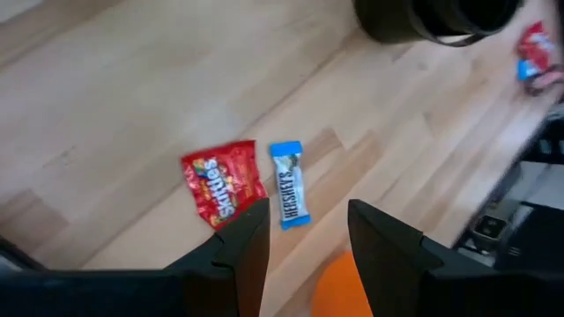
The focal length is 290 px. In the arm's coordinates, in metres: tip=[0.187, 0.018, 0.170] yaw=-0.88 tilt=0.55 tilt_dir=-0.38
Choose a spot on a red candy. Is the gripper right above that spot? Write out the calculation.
Red candy: at (222, 181)
Where the gripper would land: (206, 166)
Error right in the image ≈ 0.014 m
Error up in the image ≈ -0.014 m
Image right, in the arm's axes = (cos(yaw), sin(yaw)) = (cos(-0.88), sin(-0.88)) = (0.637, -0.771)
Image up, in the arm's axes = (-sin(yaw), cos(yaw)) = (0.771, 0.637)
Move = error right × image right + error up × image up = 0.014 × (0.637, -0.771) + (-0.014) × (0.771, 0.637) = (-0.002, -0.020) m
Goal = tip + move = (0.187, 0.018) + (-0.002, -0.020) = (0.185, -0.002) m
Distance to move = √((-0.002)² + (-0.020)²) = 0.02010 m
Lined up (within 0.02 m)? 0.02010 ≥ 0.02, so no
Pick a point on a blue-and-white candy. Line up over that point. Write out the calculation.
Blue-and-white candy: at (290, 195)
Where the gripper would land: (206, 166)
Error right in the image ≈ 0.087 m
Error up in the image ≈ -0.036 m
Image right, in the arm's axes = (cos(yaw), sin(yaw)) = (cos(-0.88), sin(-0.88)) = (0.637, -0.771)
Image up, in the arm's axes = (-sin(yaw), cos(yaw)) = (0.771, 0.637)
Move = error right × image right + error up × image up = 0.087 × (0.637, -0.771) + (-0.036) × (0.771, 0.637) = (0.028, -0.090) m
Goal = tip + move = (0.187, 0.018) + (0.028, -0.090) = (0.215, -0.072) m
Distance to move = √(0.028² + (-0.090)²) = 0.094 m
Lined up already (within 0.02 m)? 0.094 ≥ 0.02, so no
